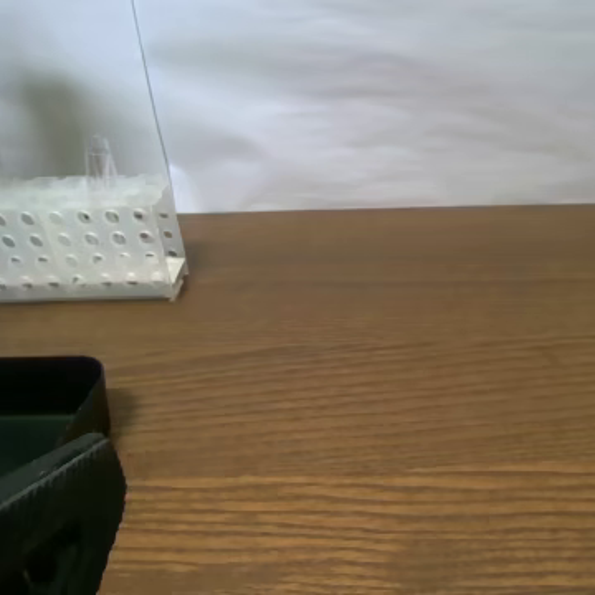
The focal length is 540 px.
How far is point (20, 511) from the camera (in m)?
0.074
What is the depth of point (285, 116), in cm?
57.9
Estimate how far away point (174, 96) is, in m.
0.565
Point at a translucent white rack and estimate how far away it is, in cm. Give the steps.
Position in the image: (43, 238)
Edge pixels: (54, 178), (58, 299)
Size in the image = sqrt((58 - 54)^2 + (299 - 178)^2) = 121 px
Physical size: about 10.2 cm
Depth = focal length * physical size / size in the image = 540 * 10.2 / 121 = 45.5 cm
